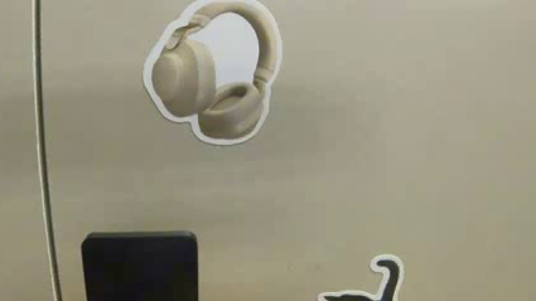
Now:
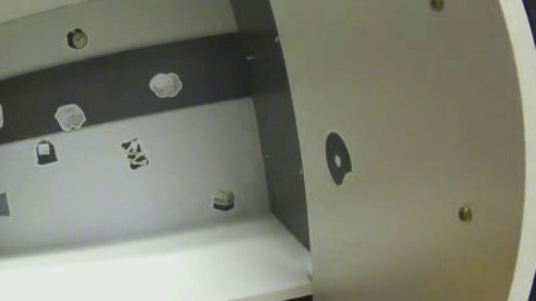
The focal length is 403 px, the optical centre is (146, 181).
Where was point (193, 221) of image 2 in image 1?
hidden
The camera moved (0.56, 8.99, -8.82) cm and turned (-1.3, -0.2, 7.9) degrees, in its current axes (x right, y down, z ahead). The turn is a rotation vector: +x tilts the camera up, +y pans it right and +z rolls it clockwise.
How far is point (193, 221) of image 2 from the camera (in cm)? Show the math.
In image 1: hidden, so can't triangulate
Estimated depth: about 61.4 cm
